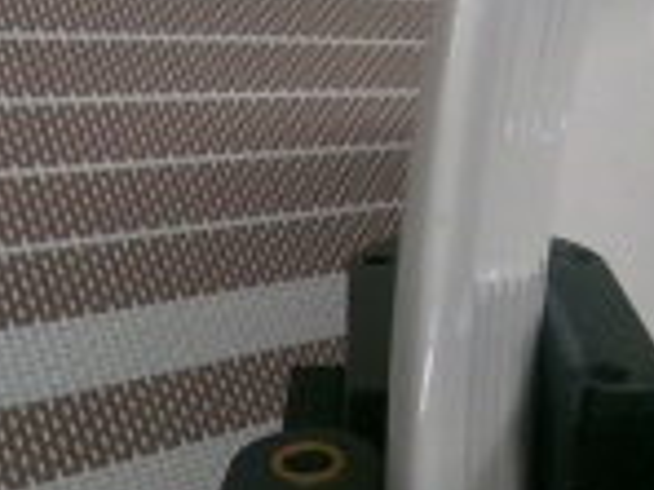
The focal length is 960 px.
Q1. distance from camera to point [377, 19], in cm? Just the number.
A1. 21.3

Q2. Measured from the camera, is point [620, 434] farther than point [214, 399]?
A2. No.

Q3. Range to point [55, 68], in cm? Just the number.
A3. 16.4

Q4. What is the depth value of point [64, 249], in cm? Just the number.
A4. 14.9

